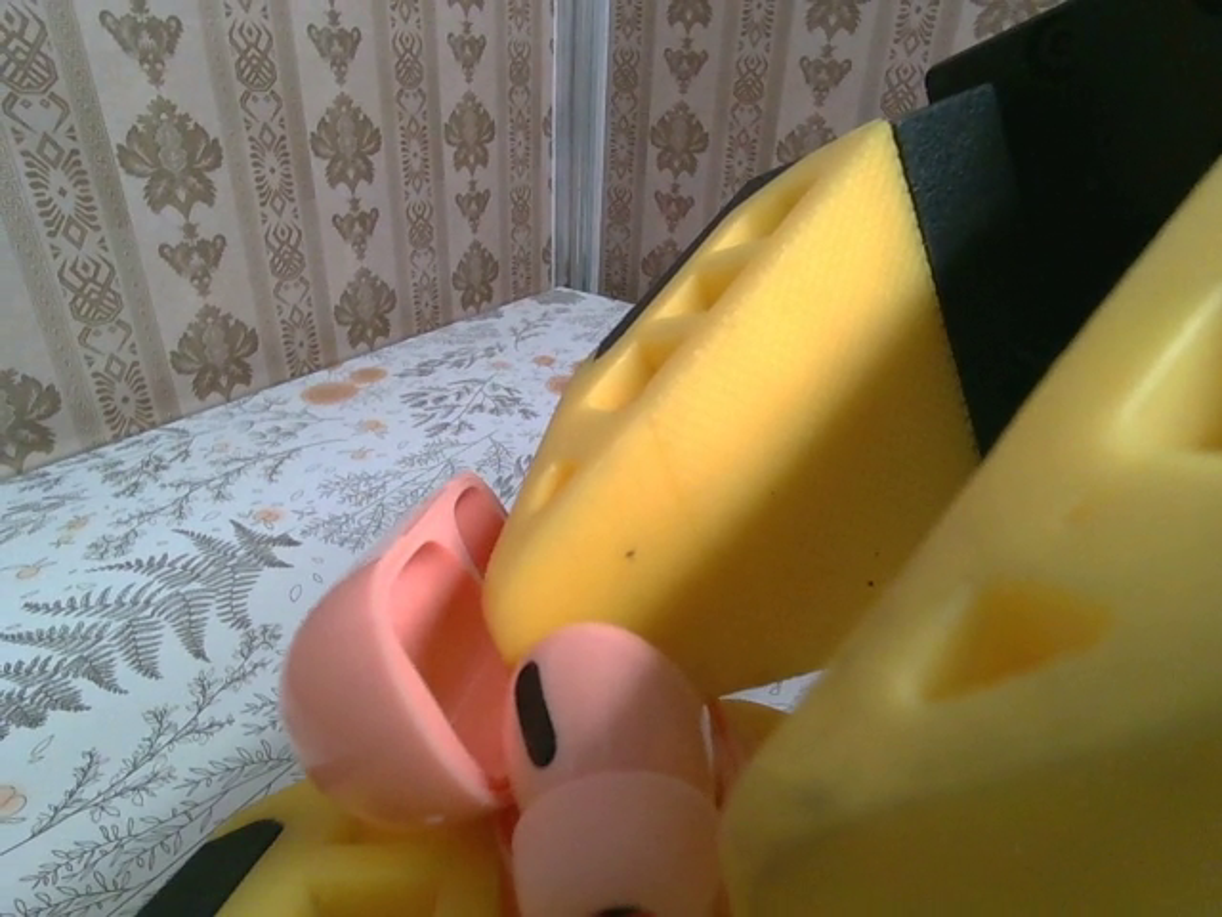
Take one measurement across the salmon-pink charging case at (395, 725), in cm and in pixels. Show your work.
True size: about 2.3 cm
Opposite edges: (391, 539), (398, 827)
Apparent size = sqrt((398 - 391)^2 + (827 - 539)^2) = 288 px
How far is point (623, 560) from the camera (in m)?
0.064
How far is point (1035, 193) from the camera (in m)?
0.082
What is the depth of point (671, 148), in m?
0.766
